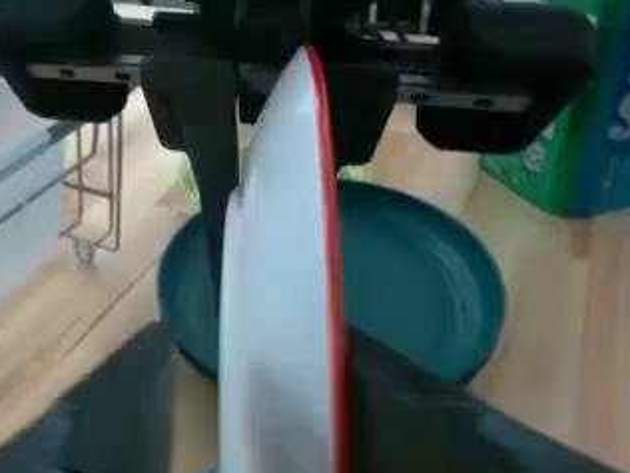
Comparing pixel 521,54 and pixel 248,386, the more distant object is pixel 521,54.
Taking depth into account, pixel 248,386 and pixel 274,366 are 0.009 m apart.
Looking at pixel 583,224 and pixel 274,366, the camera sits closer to pixel 274,366.
